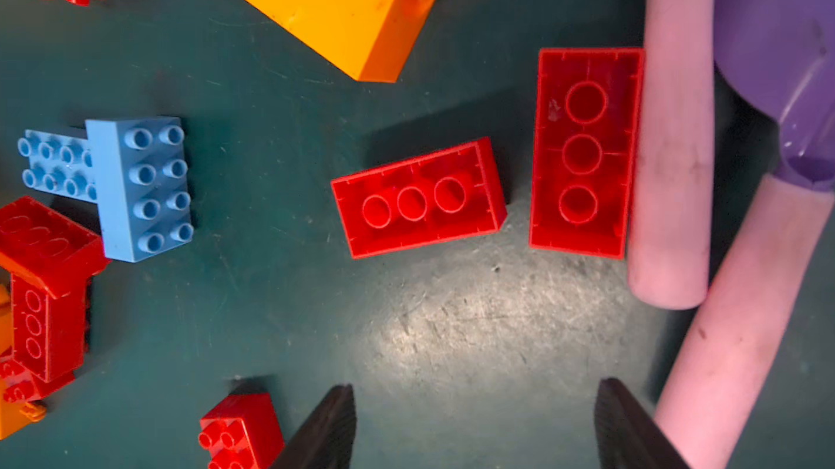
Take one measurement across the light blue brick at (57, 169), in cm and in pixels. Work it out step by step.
Actual size ~ 3.0 cm
Opposite edges: (57, 194), (58, 134)
Apparent size = sqrt((58 - 57)**2 + (194 - 134)**2) = 60 px
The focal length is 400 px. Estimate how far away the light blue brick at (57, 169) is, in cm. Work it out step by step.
Depth = focal length * actual size / apparent size = 400 * 3.0 / 60 = 20.0 cm
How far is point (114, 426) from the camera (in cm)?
27.0
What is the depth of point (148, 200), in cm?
18.9
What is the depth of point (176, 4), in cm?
19.4
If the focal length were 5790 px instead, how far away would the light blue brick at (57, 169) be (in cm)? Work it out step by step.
Depth = focal length * actual size / apparent size = 5790 * 3.0 / 60 = 289.5 cm
